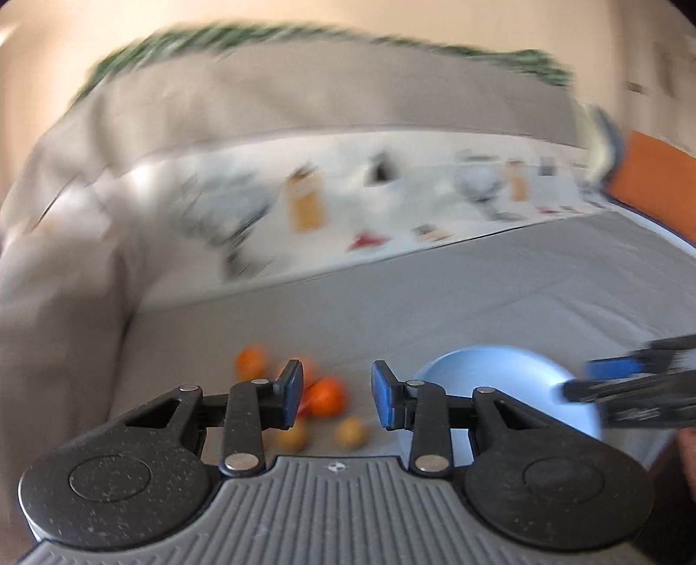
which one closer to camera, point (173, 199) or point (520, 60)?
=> Point (173, 199)
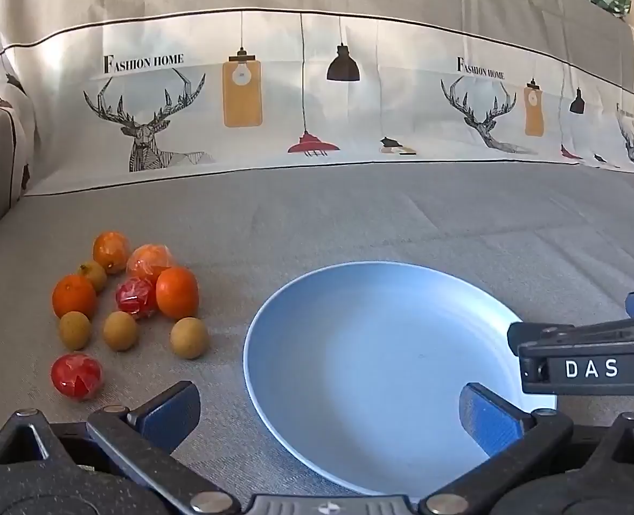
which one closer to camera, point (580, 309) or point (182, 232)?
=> Point (580, 309)
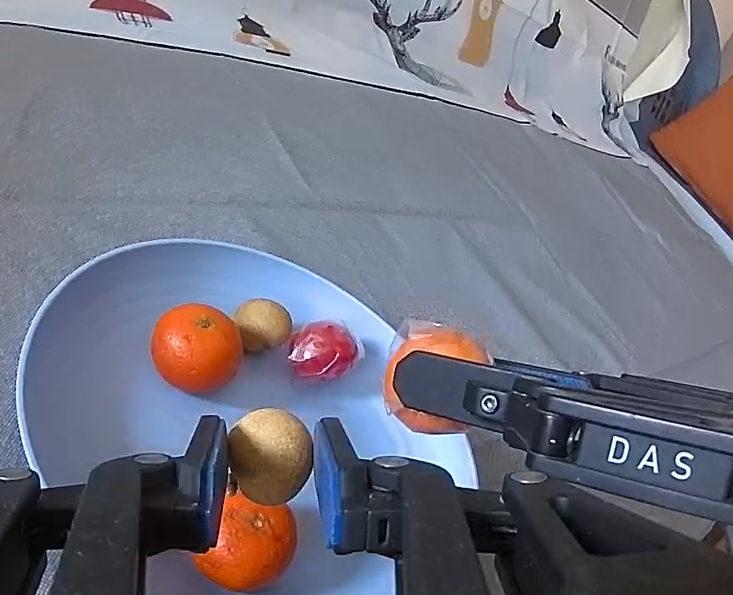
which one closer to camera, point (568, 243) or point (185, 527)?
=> Point (185, 527)
